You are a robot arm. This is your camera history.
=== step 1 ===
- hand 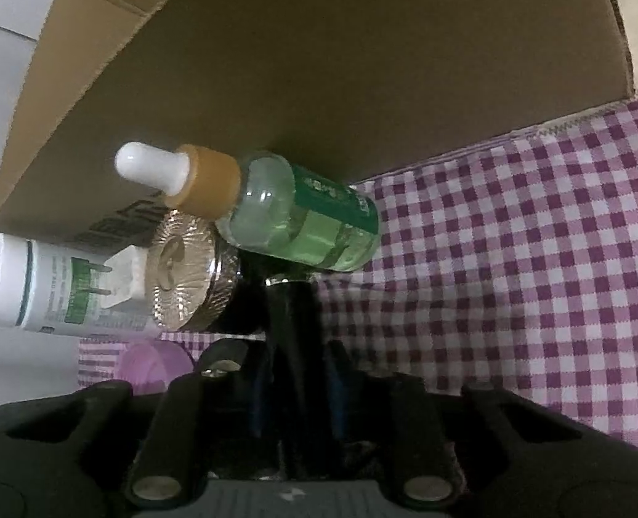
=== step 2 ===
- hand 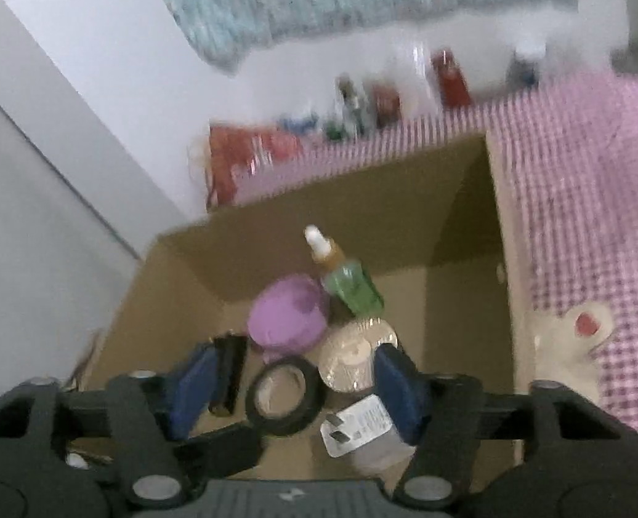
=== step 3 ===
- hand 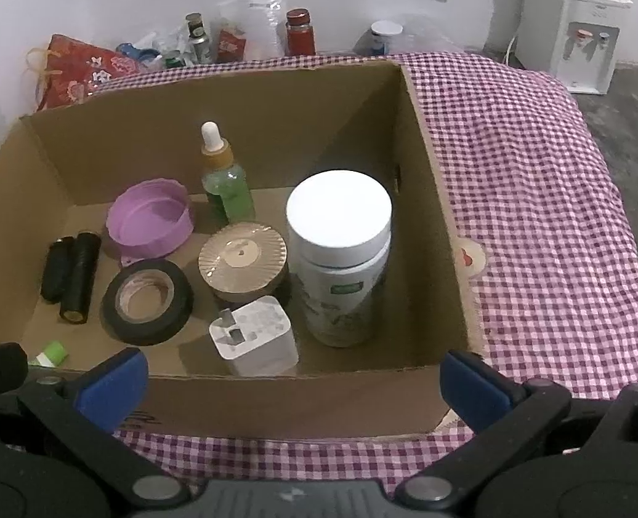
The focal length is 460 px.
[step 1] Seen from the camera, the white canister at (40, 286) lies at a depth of 22 centimeters.
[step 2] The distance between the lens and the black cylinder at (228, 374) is 42 centimeters.
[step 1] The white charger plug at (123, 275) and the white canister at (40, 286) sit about 5 centimeters from each other.
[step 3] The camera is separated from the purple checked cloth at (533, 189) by 40 centimeters.
